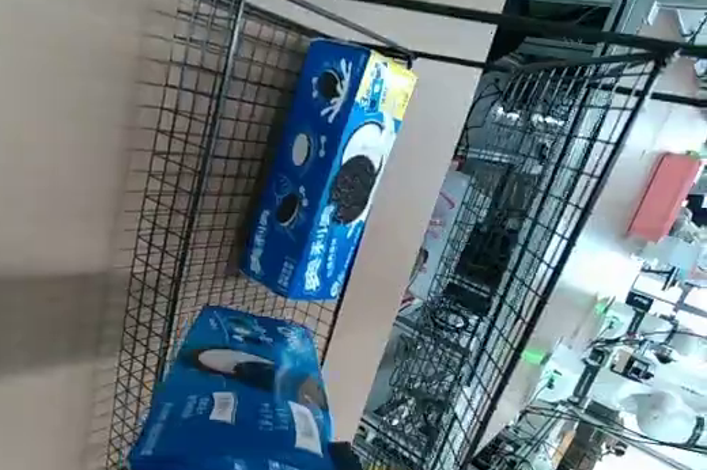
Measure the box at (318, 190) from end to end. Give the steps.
True size: about 16.9 cm
Edges: (283, 296), (367, 49)
Size in the image = sqrt((367 - 283)^2 + (296 - 49)^2) = 261 px
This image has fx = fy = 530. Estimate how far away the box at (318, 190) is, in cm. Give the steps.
Distance from the camera = focal length * true size / size in the image = 530 * 16.9 / 261 = 34.3 cm
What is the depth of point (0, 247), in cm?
26.9
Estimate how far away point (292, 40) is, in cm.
35.5
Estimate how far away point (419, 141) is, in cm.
53.9
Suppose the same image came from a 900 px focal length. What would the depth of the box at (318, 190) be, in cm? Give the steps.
Distance from the camera = focal length * true size / size in the image = 900 * 16.9 / 261 = 58.3 cm
